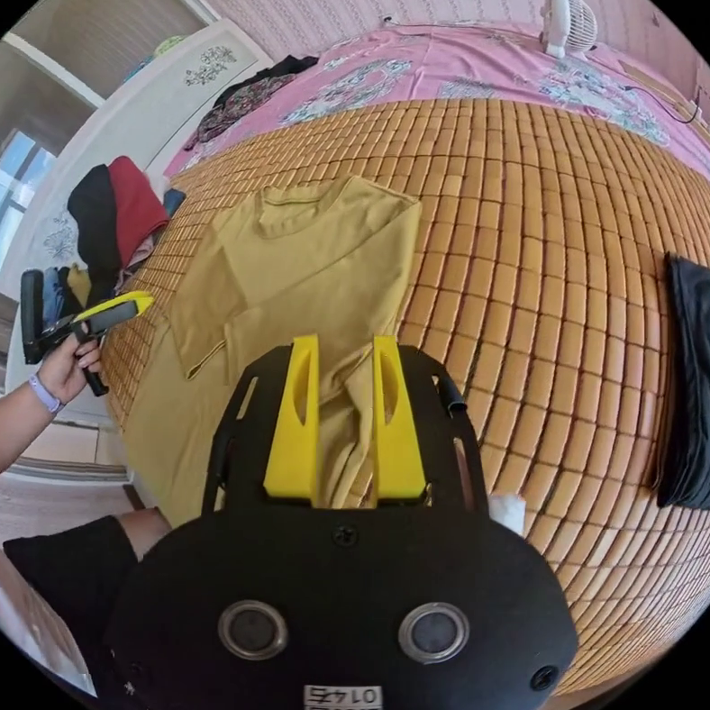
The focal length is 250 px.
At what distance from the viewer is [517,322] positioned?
0.592 ft

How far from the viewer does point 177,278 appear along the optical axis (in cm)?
39.9

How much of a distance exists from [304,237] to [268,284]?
0.074m

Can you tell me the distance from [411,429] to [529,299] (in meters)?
0.179

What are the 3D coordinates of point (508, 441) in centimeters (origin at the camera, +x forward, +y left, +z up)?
(16.3, -11.4, -6.5)

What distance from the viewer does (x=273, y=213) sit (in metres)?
0.330

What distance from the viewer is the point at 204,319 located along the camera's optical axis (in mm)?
327

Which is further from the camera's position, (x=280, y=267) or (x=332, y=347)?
(x=280, y=267)

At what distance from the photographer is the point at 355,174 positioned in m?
0.287

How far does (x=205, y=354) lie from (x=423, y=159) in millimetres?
382

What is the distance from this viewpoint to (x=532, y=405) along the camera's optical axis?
163mm

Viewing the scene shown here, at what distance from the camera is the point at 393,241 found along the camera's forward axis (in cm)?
24.0

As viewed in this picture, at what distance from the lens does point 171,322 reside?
1.186 feet

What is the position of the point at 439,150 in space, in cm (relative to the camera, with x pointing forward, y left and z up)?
(24.5, -11.1, 25.8)

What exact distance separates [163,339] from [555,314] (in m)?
0.533

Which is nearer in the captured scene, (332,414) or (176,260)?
(332,414)

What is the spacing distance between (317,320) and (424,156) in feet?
0.828

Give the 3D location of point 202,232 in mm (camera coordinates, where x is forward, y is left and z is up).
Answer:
(405, 302, 239)

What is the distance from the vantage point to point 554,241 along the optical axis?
0.178 metres

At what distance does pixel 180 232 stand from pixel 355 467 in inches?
23.68

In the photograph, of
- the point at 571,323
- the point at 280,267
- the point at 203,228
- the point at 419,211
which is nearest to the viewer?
the point at 571,323

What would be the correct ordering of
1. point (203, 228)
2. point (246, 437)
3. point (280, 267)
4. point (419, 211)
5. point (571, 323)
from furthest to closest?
point (203, 228) > point (280, 267) > point (419, 211) > point (571, 323) > point (246, 437)

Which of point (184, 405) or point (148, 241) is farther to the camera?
point (148, 241)
